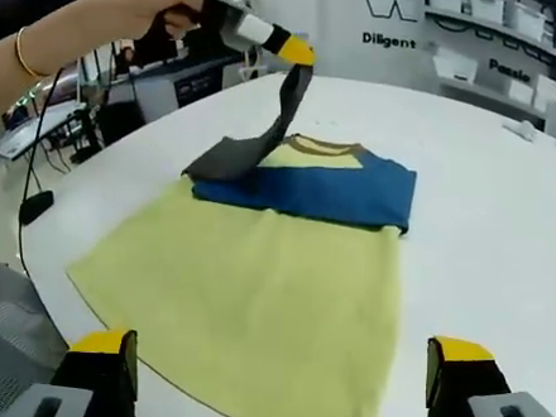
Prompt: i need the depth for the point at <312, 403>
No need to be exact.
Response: 152 mm

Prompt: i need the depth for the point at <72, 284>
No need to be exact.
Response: 244 mm

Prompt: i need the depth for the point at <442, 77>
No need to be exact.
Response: 1568 mm

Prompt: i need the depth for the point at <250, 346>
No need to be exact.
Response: 193 mm

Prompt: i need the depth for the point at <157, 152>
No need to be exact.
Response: 515 mm

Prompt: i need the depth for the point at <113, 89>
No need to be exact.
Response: 2197 mm

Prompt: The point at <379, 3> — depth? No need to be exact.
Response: 1824 mm

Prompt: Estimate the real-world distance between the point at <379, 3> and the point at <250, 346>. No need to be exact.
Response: 2802 mm

